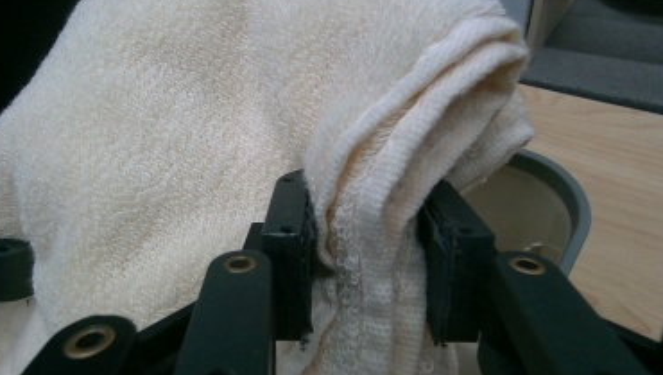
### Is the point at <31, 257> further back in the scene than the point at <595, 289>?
no

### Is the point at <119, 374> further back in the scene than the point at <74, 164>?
no

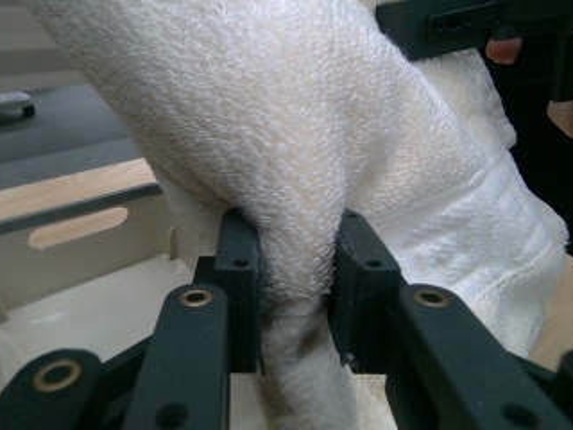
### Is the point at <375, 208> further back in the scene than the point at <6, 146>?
no

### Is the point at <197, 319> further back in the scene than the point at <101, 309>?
no

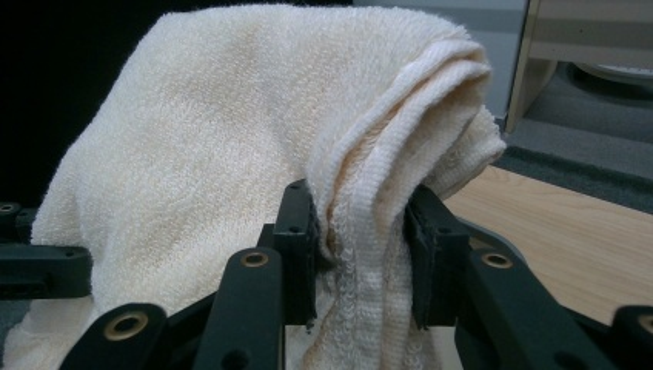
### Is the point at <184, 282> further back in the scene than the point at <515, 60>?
no

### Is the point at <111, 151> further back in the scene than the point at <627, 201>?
no

